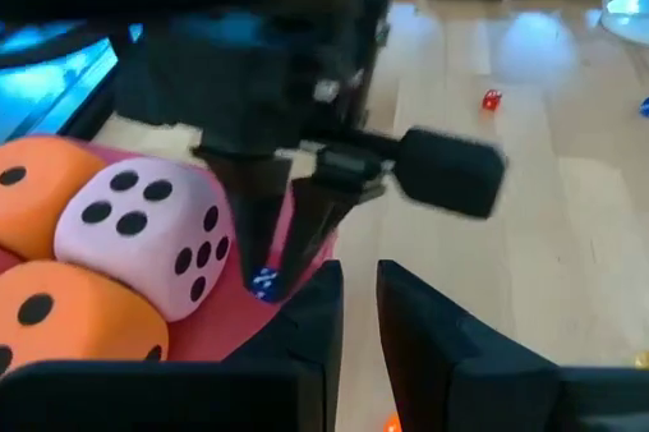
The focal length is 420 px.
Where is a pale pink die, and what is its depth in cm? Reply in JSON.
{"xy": [146, 221], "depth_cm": 23.6}
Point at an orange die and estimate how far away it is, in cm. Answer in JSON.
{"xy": [12, 191], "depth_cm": 25.7}
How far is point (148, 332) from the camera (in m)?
0.228
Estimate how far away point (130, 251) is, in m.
0.225
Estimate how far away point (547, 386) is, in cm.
3.8
